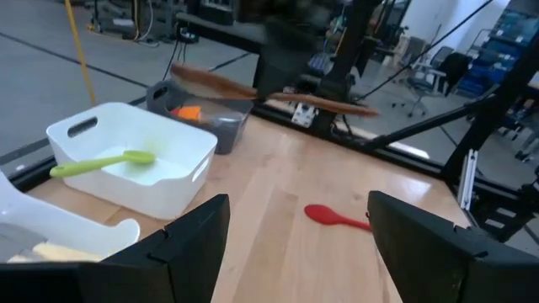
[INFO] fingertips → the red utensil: 37.4 cm.
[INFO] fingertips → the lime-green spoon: 29.1 cm.
